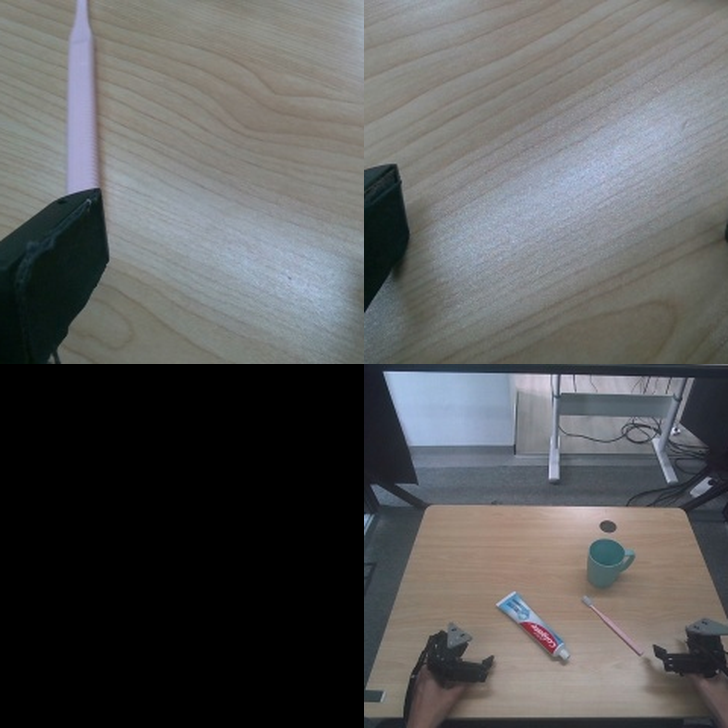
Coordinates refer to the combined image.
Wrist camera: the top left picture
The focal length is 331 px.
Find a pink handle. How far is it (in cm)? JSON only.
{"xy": [82, 114], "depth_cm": 14.9}
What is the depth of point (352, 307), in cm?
11.1
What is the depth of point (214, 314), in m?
0.110
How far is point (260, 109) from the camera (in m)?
0.153
